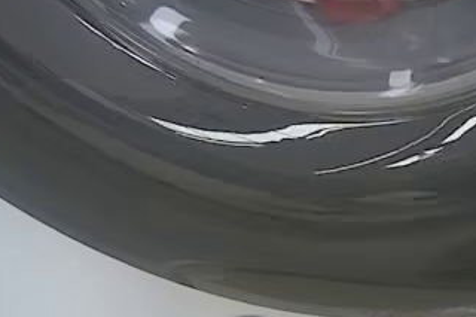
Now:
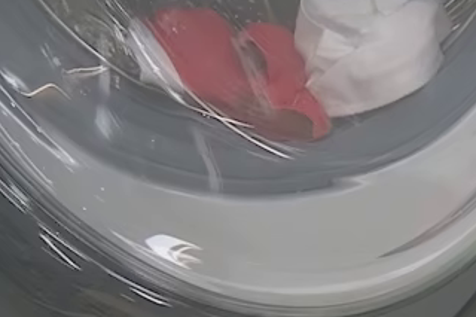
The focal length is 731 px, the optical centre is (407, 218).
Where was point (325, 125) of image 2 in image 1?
[393, 9]
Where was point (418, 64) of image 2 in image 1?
out of view
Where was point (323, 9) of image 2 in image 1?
out of view
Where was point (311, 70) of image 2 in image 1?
out of view
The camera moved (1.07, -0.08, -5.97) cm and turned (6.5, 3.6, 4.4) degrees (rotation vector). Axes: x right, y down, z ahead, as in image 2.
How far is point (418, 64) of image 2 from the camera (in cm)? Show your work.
Match in image 1: out of view, so can't triangulate
Depth: about 42.7 cm
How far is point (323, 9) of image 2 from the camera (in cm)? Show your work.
Match in image 1: out of view, so can't triangulate
Depth: about 42.7 cm
